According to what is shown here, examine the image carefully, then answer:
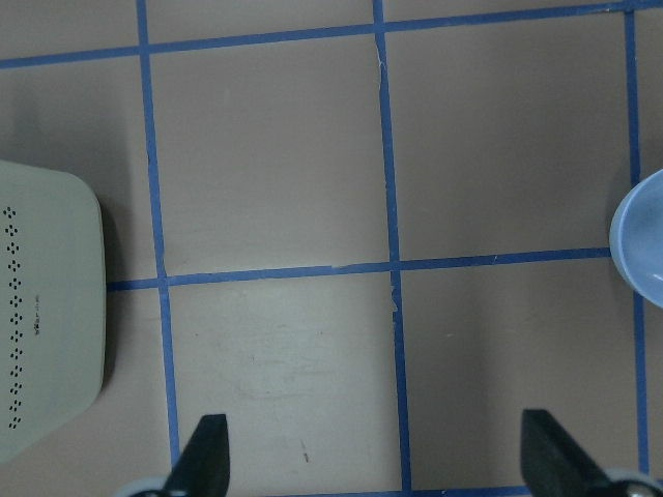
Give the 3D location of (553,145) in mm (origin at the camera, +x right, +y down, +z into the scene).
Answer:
(219, -105, 479)

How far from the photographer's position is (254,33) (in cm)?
48.8

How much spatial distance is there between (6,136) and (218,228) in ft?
0.81

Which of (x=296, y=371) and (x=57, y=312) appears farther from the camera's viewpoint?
(x=296, y=371)

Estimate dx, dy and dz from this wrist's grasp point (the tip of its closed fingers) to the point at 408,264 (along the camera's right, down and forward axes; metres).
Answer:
(0.064, -0.043, 0.330)

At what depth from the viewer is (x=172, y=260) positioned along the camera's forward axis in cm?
50.2

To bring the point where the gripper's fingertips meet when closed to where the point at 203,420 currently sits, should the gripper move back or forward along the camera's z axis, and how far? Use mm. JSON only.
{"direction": "back", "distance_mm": 19}

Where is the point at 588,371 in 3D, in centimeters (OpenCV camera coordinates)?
(25.8, 12.3, 48.6)

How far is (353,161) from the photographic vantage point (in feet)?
1.60

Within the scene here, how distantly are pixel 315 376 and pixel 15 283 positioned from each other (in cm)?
28.2

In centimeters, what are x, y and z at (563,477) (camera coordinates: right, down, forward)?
(5.6, 5.6, 11.8)

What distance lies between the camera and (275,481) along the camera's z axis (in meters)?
0.51

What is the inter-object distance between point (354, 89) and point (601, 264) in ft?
1.00

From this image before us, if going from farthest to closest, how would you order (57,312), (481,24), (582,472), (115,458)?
(115,458) → (481,24) → (57,312) → (582,472)

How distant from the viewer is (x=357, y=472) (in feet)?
1.65

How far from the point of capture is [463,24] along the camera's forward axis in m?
0.48

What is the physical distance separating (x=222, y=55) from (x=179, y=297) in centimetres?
25.4

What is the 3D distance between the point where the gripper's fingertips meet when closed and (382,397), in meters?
0.35

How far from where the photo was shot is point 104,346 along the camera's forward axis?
0.49 m

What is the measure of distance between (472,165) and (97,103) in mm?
391

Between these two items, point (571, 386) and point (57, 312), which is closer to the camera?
point (57, 312)

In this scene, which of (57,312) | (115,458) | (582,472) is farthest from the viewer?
(115,458)

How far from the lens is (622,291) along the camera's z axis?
48.2 cm

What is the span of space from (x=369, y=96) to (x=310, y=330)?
24.6cm

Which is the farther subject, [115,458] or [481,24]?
[115,458]

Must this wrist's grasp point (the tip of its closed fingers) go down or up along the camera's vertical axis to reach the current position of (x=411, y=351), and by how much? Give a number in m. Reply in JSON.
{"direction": "down", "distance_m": 0.046}

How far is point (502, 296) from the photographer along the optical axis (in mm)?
487
